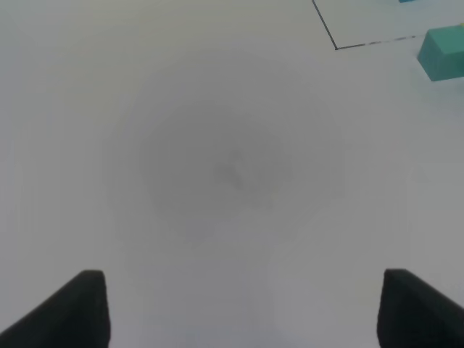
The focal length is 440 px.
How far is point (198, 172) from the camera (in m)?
0.427
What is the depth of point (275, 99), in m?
0.477
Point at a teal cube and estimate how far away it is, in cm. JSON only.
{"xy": [443, 52], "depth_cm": 46.1}
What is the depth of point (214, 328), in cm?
34.1
